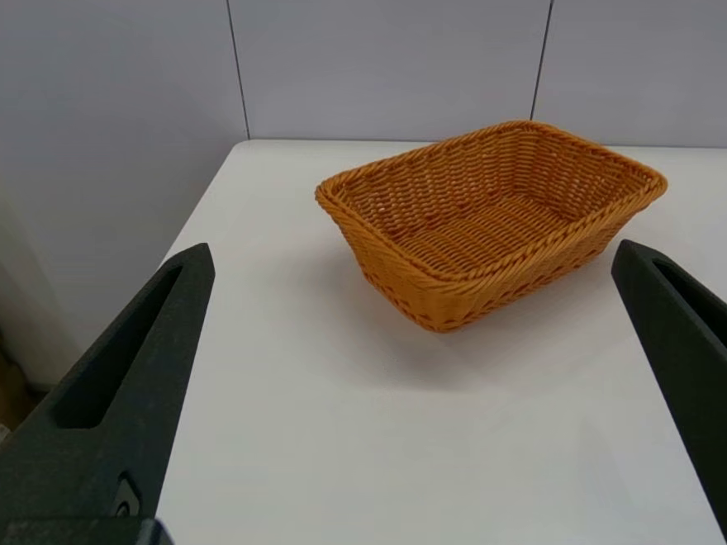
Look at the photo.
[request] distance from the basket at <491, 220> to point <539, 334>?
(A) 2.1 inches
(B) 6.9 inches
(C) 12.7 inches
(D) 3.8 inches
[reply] B
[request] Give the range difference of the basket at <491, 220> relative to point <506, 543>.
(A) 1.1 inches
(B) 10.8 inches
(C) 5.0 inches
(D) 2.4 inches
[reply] B
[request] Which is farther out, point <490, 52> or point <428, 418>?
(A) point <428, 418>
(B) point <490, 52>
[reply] B
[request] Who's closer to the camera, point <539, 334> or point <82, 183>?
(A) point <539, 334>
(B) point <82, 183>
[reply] A
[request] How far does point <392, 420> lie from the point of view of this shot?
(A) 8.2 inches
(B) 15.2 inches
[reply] B
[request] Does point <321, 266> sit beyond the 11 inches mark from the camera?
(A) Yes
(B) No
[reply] A
